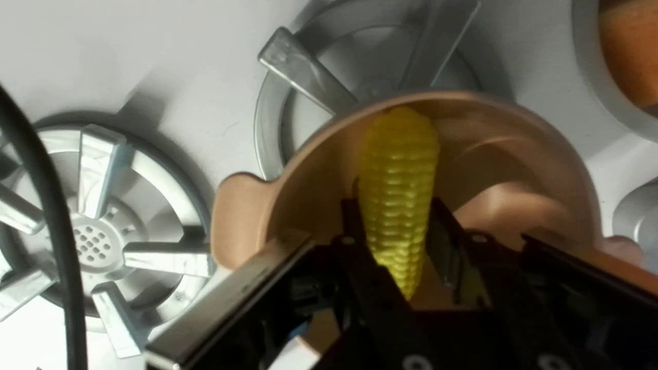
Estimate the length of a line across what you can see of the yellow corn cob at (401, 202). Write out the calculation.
Real size ≈ 2.8 cm
Edges: (358, 196), (429, 206)
Size in pixels = sqrt((429 - 358)^2 + (206 - 196)^2) = 72 px
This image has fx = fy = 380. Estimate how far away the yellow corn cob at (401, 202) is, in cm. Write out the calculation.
Distance from the camera = focal length * real size / size in pixels = 380 * 2.8 / 72 = 14.8 cm
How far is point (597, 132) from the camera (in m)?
0.197
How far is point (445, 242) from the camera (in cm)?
13.8
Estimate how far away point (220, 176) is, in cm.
20.6
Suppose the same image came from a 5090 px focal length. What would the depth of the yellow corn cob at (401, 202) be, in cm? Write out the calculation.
Distance from the camera = focal length * real size / size in pixels = 5090 * 2.8 / 72 = 197.9 cm
